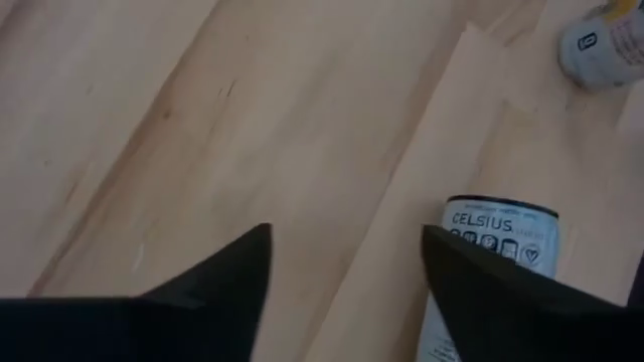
State the distance between the gripper fingertips and the can at (510, 226). [cm]
Answer: 9.1cm
